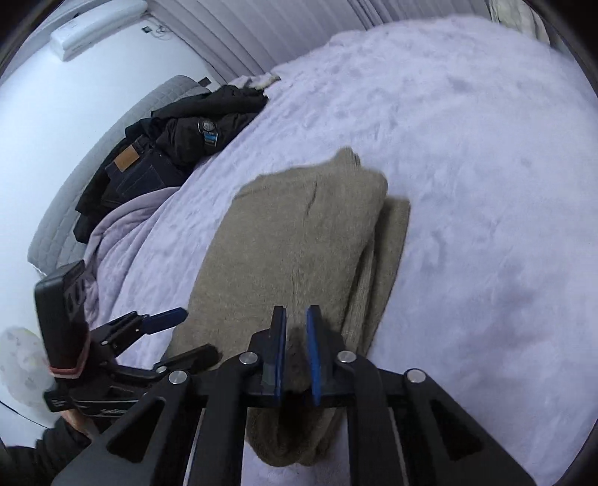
So how far away from us is pixel (348, 337) in this picture? A rough figure will do.
Answer:
roughly 130 millimetres
What distance separates pixel (106, 223) from the camera? A rough figure will do.
Answer:
roughly 602 millimetres
What depth does the camera see pixel (214, 356) at? A rough figure will do.
Answer:
roughly 159 millimetres
What's the distance between pixel (298, 105) and pixel (391, 147)? A rough figure will do.
Answer:
roughly 317 millimetres
